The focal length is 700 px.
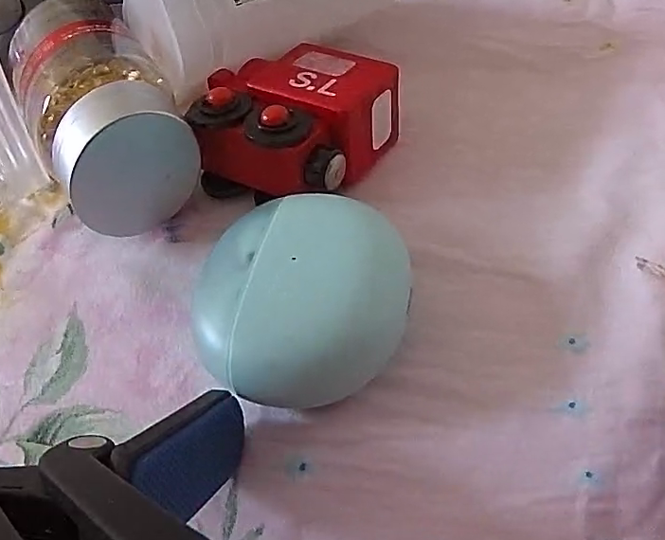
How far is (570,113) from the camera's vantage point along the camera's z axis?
0.22 m

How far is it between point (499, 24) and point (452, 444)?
17.7 cm

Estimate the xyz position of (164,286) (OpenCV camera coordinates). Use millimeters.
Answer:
(-47, 5, 191)

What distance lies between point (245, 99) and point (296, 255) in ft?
0.21

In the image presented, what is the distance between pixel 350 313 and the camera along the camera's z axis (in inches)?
5.85

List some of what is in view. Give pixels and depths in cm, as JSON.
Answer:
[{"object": "red toy train", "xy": [302, 114], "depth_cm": 18.8}, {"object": "silver cap", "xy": [105, 121], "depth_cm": 17.4}, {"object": "teal egg-shaped case", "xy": [302, 301], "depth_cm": 14.9}]

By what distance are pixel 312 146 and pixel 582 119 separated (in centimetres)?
9.1

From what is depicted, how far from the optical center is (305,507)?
0.473 feet

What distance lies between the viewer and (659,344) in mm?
157

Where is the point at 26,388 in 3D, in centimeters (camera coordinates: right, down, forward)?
(-8.2, 3.1, 17.3)

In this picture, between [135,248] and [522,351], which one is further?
[135,248]

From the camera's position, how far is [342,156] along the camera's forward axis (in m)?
0.19

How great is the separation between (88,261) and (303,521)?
0.10 metres

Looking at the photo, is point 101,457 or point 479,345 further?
point 479,345

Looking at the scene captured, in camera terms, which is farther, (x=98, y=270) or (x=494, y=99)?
(x=494, y=99)

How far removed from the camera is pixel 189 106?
0.21 metres

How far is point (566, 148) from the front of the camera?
0.21m

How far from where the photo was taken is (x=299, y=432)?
15.6 centimetres
